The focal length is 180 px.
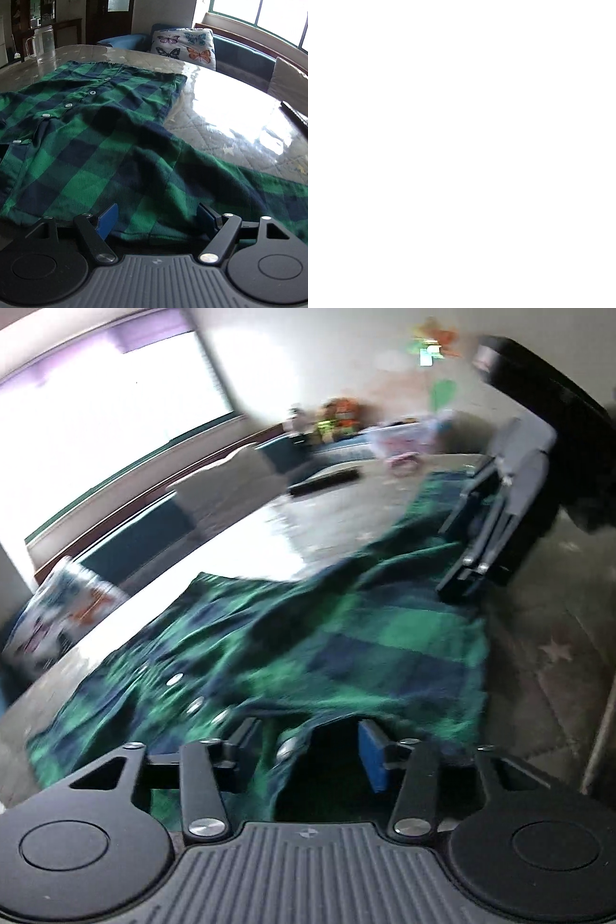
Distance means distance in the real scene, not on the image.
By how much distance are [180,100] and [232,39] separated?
6.864 feet

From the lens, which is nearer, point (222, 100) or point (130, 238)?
point (130, 238)

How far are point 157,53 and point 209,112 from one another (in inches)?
55.68

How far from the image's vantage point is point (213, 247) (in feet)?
0.204

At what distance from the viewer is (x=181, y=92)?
37.9cm

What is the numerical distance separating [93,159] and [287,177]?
305 millimetres

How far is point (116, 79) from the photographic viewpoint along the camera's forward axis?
399mm

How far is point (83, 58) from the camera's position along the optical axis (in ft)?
1.758

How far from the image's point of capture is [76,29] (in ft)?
7.111

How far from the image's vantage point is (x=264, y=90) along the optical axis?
1482 mm

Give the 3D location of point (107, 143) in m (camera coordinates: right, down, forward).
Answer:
(-0.063, -0.014, 0.234)

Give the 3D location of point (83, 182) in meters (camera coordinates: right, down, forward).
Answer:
(-0.080, 0.032, 0.187)

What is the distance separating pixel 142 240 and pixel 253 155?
0.732ft

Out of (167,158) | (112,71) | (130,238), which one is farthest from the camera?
(112,71)

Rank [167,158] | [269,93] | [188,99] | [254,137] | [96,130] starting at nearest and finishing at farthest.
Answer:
[167,158] < [96,130] < [254,137] < [188,99] < [269,93]

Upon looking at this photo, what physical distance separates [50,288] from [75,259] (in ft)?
0.055

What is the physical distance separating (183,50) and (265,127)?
4.623 ft

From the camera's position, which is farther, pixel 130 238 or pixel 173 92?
pixel 173 92

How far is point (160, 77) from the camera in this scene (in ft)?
1.355

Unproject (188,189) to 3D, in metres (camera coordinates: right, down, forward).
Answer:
(0.039, 0.040, 0.194)

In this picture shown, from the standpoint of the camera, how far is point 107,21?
213.5cm

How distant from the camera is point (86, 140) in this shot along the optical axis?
235 mm

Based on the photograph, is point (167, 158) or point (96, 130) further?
point (96, 130)
